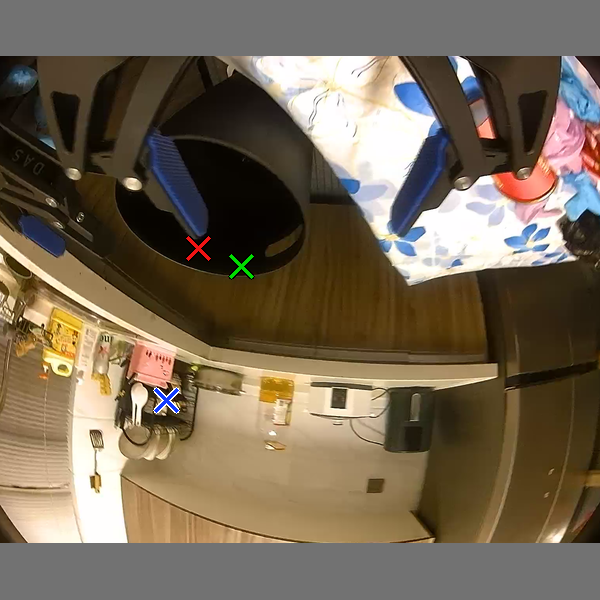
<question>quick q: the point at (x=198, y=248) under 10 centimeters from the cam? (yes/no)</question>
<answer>no</answer>
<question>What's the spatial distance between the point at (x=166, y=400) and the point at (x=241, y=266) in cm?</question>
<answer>Close to 106.9 centimeters.</answer>
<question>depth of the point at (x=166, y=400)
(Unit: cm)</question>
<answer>102.0 centimeters from the camera.</answer>
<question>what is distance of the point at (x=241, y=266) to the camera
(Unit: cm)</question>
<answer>About 33.1 centimeters from the camera.</answer>
